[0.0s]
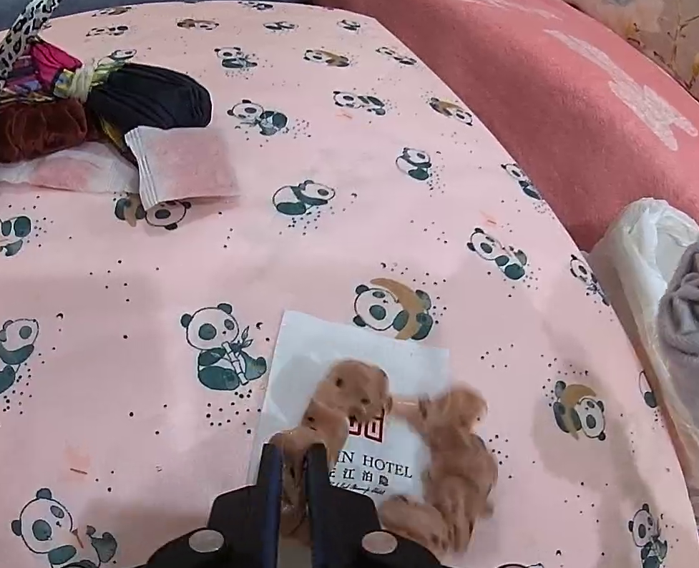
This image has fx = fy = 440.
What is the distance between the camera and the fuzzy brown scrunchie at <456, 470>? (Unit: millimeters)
Close to 144 millimetres.

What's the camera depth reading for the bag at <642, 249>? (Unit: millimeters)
Looks like 241 millimetres.

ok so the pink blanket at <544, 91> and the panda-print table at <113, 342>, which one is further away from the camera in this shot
The more distant is the pink blanket.

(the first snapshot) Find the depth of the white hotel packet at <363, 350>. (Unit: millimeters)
Maybe 169 millimetres.

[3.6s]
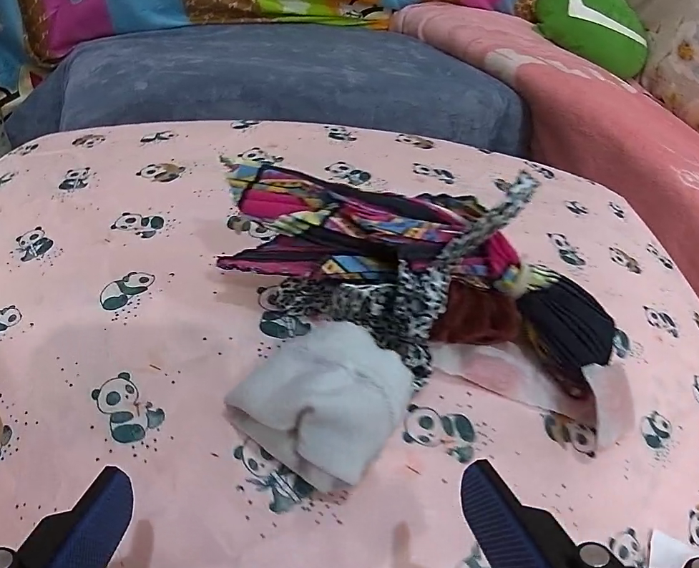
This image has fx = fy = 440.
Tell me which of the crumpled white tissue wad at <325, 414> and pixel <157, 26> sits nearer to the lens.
The nearer one is the crumpled white tissue wad at <325, 414>.

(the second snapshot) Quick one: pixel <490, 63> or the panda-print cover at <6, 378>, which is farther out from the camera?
Pixel <490, 63> lies farther out.

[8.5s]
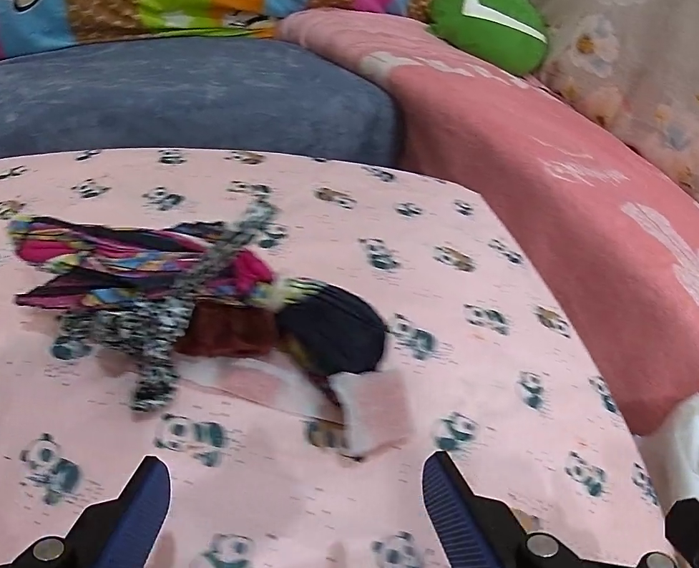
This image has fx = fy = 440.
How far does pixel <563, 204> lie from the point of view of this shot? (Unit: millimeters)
That's 510 millimetres.

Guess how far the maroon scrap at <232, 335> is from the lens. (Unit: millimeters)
Its depth is about 222 millimetres.

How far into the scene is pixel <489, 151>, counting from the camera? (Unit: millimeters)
That's 591 millimetres.

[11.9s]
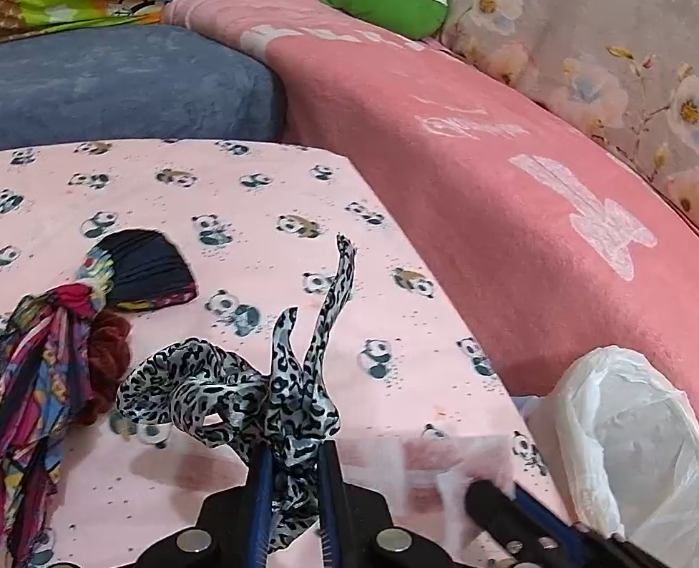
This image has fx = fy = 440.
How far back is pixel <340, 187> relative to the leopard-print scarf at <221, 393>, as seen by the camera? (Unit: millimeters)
Just about 307 millimetres.

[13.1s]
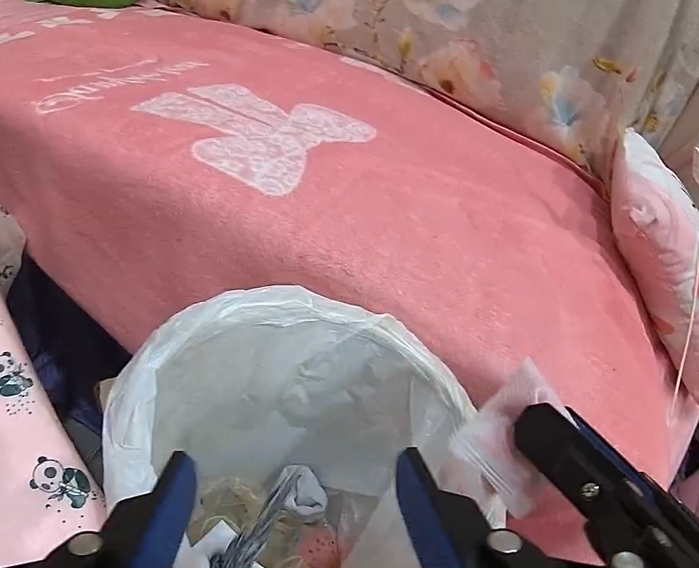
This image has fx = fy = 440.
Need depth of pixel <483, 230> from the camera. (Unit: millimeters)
About 474 millimetres.

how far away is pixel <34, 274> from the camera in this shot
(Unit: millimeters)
The depth is 504 millimetres.

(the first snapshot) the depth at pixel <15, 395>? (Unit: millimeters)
I'd say 120 millimetres.

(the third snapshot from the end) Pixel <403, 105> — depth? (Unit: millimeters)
Roughly 723 millimetres.

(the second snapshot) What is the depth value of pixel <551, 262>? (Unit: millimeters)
Somewhere near 299 millimetres.

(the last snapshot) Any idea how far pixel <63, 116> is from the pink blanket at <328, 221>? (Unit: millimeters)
Just about 307 millimetres.

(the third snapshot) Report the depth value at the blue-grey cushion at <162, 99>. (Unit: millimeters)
Depth: 512 millimetres.

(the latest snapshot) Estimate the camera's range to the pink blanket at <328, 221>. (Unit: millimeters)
373 millimetres or so.

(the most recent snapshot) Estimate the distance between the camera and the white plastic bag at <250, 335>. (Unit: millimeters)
Its depth is about 306 millimetres.

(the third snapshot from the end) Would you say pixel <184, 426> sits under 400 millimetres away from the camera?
Yep.

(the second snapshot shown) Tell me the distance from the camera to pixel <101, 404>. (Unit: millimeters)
Looks like 165 millimetres.

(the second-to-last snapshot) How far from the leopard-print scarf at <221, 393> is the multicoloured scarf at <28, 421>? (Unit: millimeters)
Somewhere around 90 millimetres.

